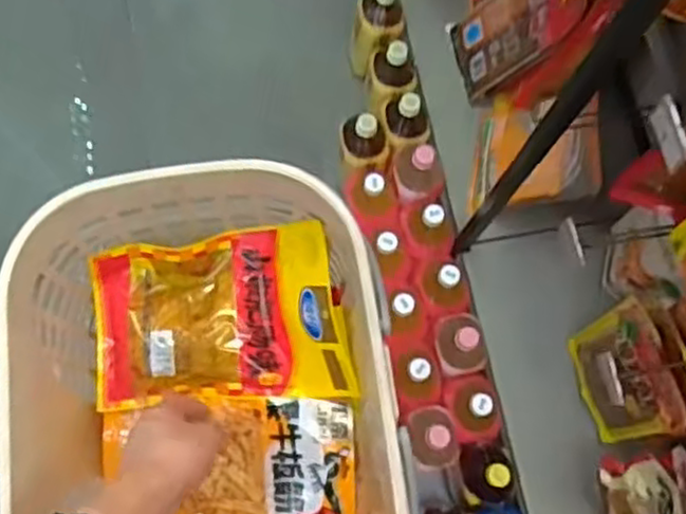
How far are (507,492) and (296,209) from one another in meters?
0.644

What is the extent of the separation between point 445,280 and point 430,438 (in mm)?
227

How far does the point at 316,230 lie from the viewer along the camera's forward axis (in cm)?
66.9

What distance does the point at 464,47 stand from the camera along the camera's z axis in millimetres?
1241

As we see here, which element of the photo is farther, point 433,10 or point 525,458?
point 433,10

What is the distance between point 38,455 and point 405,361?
0.609 meters

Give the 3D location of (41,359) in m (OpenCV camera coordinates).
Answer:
(-0.254, 0.086, 0.622)

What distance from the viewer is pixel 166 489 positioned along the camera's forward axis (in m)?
0.509

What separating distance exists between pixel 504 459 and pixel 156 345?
1.952ft

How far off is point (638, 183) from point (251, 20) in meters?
0.915

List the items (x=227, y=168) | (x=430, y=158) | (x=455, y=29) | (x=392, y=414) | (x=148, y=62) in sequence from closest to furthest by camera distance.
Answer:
(x=392, y=414) < (x=227, y=168) < (x=430, y=158) < (x=455, y=29) < (x=148, y=62)

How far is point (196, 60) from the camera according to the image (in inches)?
60.14

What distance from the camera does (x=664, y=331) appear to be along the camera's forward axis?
922 mm

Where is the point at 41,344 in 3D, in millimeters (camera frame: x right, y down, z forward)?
(-255, 74, 626)

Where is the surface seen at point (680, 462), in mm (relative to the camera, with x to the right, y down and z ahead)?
(404, 247, 922)

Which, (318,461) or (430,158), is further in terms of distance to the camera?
(430,158)

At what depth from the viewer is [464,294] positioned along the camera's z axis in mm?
1168

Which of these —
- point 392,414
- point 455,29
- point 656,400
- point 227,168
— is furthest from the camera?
point 455,29

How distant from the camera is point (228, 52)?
1.551 m

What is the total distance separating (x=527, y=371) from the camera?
1172 millimetres

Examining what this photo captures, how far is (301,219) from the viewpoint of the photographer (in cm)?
67.7

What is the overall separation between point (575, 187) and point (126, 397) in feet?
2.217

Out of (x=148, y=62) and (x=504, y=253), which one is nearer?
(x=504, y=253)
